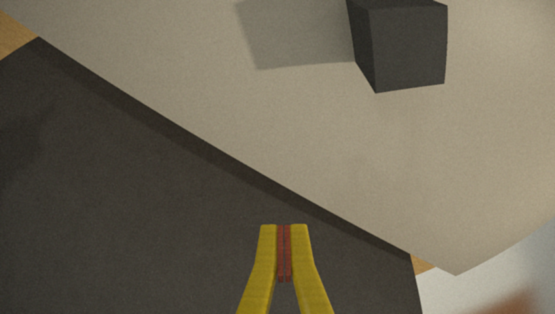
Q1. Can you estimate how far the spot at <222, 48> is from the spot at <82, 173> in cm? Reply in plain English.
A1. Straight line: 39.2 centimetres.

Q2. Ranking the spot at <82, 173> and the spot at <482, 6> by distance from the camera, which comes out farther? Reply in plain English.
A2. I think the spot at <82, 173>.

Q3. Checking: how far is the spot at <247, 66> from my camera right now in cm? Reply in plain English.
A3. Estimated at 26.9 centimetres.

